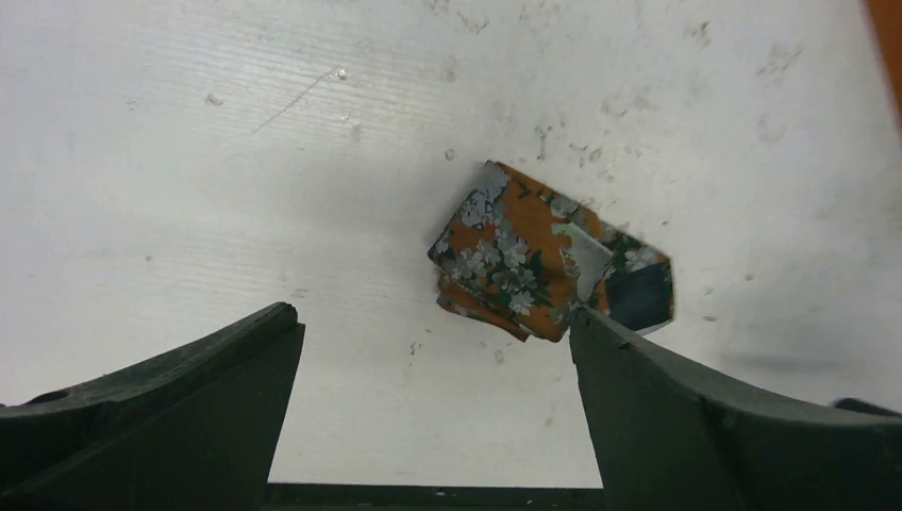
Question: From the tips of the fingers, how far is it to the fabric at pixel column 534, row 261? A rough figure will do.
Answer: 0.12 m

